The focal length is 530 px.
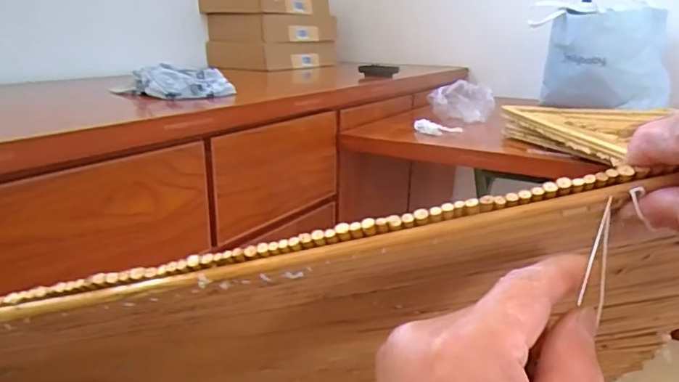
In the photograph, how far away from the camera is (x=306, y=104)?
3.540 ft

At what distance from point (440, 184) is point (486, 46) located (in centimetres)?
57.4

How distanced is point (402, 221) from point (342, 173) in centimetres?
98.9

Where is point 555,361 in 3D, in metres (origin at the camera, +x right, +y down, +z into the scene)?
(0.075, 0.059, 0.186)

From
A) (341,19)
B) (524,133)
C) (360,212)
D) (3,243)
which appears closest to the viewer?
(3,243)

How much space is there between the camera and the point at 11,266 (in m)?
0.62

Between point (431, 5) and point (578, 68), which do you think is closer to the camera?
point (578, 68)

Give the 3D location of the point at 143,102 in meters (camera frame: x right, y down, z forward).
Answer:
(-0.357, -0.160, 0.970)

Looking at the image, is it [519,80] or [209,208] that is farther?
[519,80]

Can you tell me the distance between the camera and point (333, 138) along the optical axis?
112.5cm

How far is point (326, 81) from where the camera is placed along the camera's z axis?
5.561ft

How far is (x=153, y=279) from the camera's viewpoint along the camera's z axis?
22.8cm

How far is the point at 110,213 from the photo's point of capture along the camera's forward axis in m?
0.73

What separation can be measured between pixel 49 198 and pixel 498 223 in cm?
59.7

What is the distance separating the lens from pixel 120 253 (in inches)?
29.51

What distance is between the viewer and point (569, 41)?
1284 mm

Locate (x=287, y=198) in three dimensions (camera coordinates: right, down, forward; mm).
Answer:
(-105, 15, 1078)

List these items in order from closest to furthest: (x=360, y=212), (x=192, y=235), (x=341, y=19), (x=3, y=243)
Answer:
(x=3, y=243) < (x=192, y=235) < (x=360, y=212) < (x=341, y=19)

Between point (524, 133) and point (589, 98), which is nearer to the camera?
point (524, 133)

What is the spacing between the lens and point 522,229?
0.22 metres

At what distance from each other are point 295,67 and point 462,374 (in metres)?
1.49

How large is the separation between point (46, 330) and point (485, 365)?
0.686 ft

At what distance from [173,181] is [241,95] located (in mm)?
770
